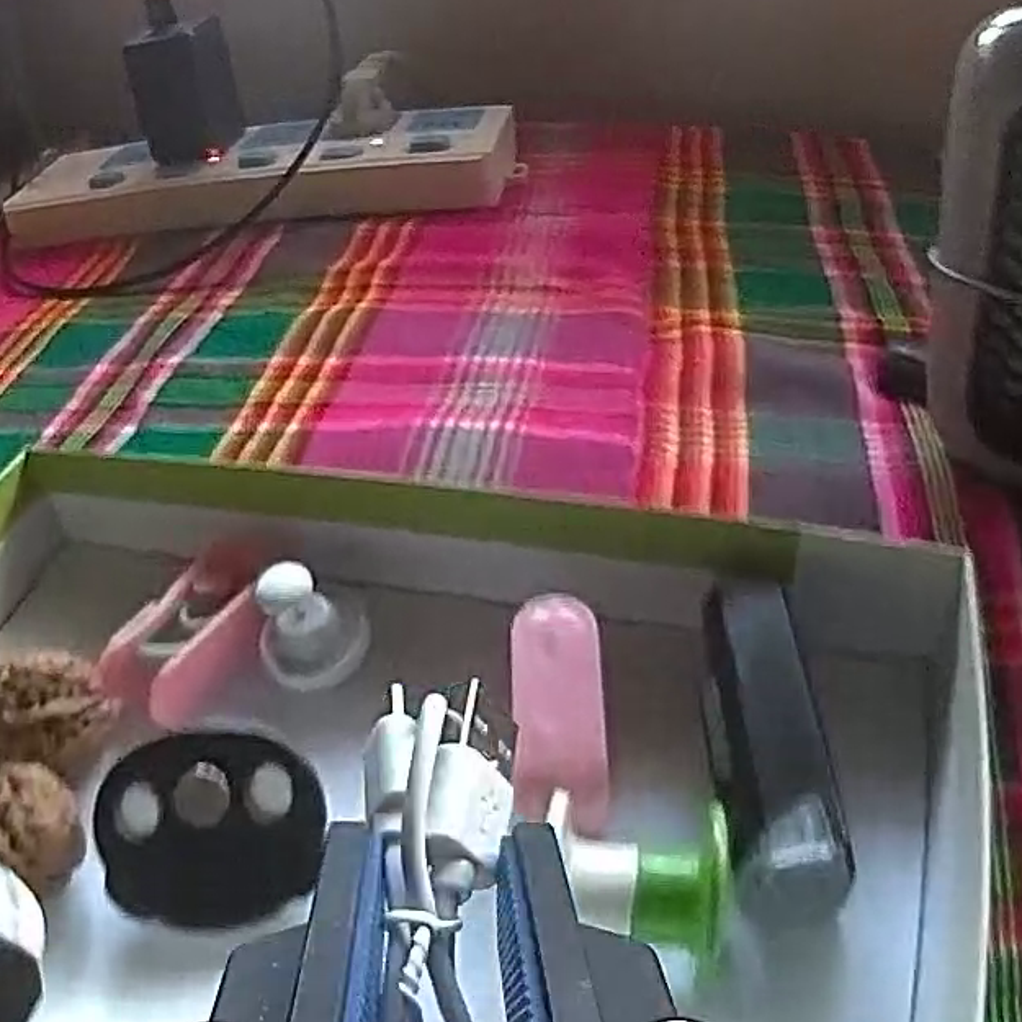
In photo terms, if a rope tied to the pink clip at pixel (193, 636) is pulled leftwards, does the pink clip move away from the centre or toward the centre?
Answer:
Away from the centre
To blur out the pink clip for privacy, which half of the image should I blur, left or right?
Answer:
Left
